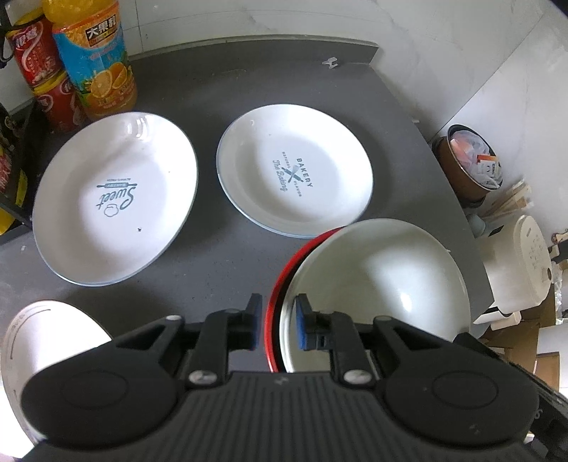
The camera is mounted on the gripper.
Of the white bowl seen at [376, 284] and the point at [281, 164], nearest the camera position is the white bowl seen at [376, 284].
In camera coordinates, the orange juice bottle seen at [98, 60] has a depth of 19 cm.
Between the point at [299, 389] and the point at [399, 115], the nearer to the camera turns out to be the point at [299, 389].
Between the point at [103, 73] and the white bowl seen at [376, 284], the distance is 35 cm.
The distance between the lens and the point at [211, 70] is 34 cm.
